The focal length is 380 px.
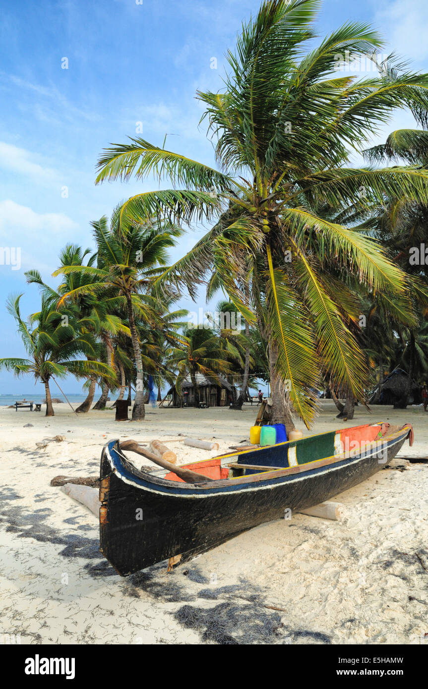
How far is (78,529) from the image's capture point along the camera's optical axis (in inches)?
171

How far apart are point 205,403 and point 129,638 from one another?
25.2m

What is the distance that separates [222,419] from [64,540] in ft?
40.8

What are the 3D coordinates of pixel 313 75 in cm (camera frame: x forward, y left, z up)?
(728, -191, 518)

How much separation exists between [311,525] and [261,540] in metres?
0.67

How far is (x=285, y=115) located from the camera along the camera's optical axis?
740 centimetres

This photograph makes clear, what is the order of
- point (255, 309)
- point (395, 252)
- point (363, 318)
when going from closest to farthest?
point (255, 309) → point (363, 318) → point (395, 252)

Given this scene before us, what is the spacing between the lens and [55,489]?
5777 mm

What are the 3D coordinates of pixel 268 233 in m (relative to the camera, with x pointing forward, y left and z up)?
(8.59, -1.24, 2.52)

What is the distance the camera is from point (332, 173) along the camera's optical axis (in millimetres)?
8203

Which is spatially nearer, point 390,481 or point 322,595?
point 322,595

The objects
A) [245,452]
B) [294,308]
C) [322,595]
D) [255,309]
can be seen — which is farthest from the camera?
[255,309]

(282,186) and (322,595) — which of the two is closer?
(322,595)

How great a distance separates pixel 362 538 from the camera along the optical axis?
3930 mm

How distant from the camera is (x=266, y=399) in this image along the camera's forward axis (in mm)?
9977

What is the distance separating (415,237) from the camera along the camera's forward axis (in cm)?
1347

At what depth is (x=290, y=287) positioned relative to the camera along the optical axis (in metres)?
8.45

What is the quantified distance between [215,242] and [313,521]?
5285mm

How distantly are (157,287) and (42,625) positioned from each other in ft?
25.9

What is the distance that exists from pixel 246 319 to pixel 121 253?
8.89 meters

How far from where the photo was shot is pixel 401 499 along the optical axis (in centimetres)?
504

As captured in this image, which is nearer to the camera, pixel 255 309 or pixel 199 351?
pixel 255 309

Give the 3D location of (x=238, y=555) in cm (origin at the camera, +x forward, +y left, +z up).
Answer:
(374, -25, -209)
